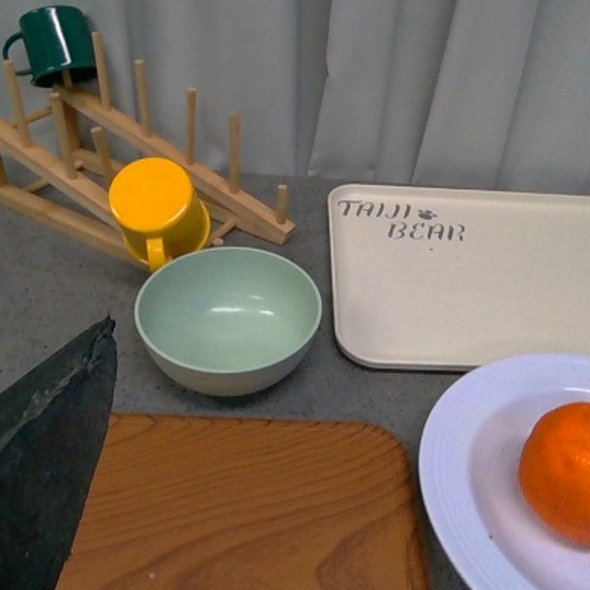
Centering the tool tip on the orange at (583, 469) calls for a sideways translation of 144 millimetres to the right.
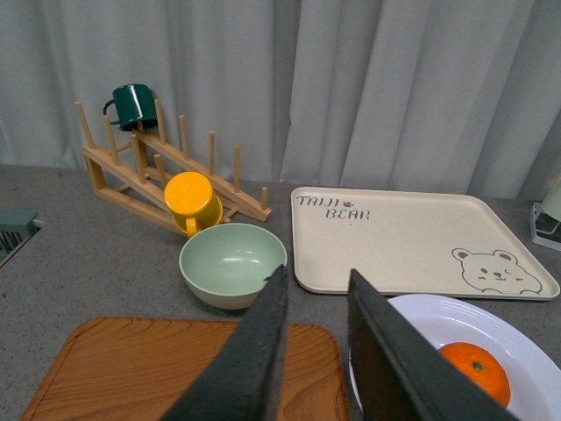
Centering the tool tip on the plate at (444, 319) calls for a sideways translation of 194 millimetres to the right.
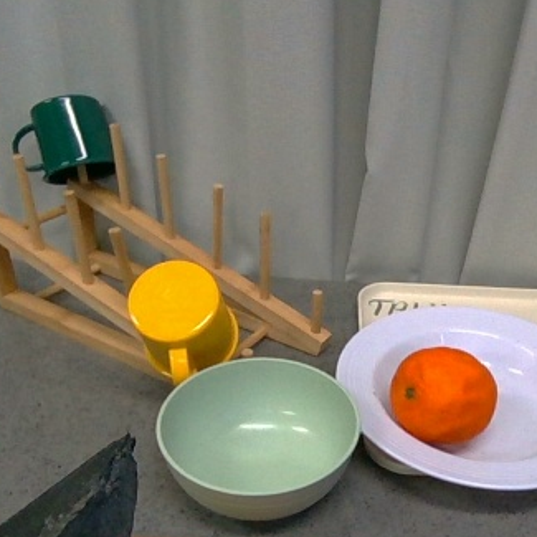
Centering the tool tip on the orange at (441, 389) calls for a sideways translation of 61 millimetres to the right.
